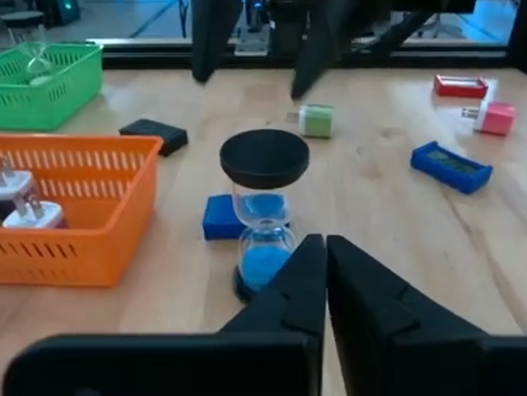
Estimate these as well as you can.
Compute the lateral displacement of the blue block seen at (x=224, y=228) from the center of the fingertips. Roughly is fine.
Left: 5cm
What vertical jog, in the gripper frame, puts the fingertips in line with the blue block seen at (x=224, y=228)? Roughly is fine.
Down: 7cm
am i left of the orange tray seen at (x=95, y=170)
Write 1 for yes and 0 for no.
0
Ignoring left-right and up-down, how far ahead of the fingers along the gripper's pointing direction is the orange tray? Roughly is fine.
20cm
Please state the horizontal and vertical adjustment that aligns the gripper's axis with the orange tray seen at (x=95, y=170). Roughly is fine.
Left: 16cm and down: 4cm
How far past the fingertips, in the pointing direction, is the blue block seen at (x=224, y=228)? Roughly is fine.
16cm
